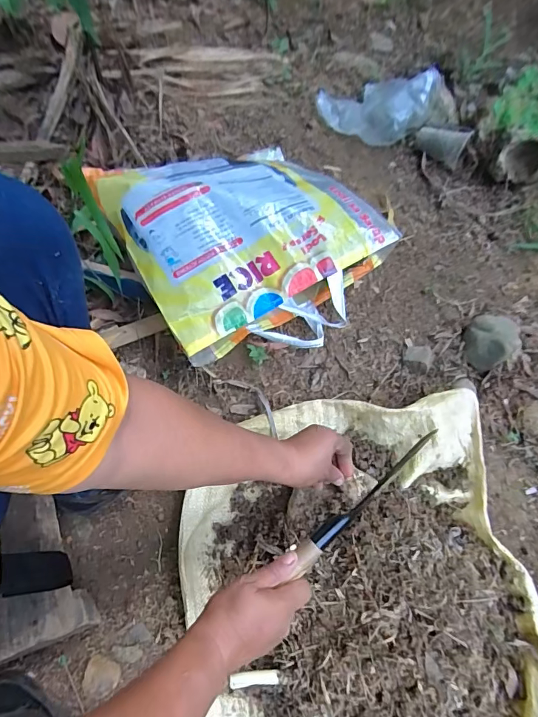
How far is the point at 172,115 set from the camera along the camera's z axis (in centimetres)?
94.3

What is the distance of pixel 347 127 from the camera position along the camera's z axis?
0.979 meters

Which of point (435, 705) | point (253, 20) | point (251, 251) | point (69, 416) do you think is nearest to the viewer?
point (69, 416)

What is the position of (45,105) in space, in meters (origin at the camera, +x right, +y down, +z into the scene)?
(-0.488, -0.546, 0.919)

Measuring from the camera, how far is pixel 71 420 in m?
0.245

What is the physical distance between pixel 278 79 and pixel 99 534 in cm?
107.4

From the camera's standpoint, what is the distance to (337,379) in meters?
0.705

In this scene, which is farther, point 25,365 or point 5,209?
point 5,209

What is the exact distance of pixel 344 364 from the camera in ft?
2.353

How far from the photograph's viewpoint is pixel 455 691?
42.2cm

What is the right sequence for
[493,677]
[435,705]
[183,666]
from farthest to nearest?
[493,677]
[435,705]
[183,666]

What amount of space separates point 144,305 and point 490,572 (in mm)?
659

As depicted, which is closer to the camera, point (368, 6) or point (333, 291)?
point (333, 291)

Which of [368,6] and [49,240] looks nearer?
[49,240]

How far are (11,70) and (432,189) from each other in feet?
3.114

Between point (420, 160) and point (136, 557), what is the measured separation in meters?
0.946

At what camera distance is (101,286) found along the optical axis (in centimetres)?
70.1

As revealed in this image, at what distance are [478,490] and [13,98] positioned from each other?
46.95 inches

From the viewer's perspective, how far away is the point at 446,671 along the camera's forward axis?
420mm

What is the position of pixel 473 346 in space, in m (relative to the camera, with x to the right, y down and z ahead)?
(0.337, -0.015, 0.732)

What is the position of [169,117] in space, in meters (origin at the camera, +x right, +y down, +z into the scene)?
(-0.222, -0.520, 0.941)

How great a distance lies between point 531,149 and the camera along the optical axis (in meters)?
0.892

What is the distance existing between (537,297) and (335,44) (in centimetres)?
91.3
